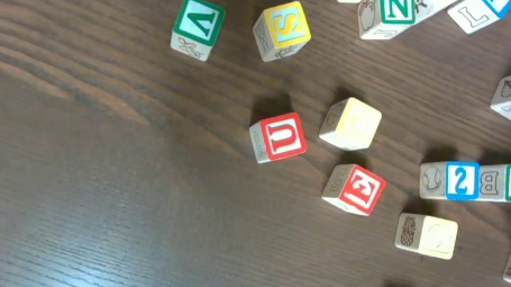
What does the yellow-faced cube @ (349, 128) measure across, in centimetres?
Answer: 3.7 cm
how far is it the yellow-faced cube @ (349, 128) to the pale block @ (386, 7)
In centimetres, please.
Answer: 9.8 cm
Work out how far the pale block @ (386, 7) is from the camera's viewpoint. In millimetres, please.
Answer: 275 mm
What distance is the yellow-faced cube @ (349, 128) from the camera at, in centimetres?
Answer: 27.1 cm
